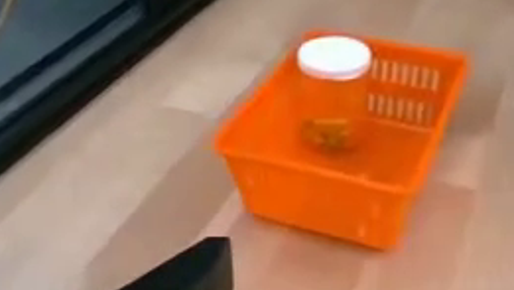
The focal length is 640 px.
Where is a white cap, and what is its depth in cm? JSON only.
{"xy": [333, 58], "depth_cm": 40.0}
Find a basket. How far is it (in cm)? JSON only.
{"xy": [337, 196], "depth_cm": 33.1}
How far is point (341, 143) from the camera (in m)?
0.429
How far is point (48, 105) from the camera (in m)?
0.440
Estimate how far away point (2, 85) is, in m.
2.071
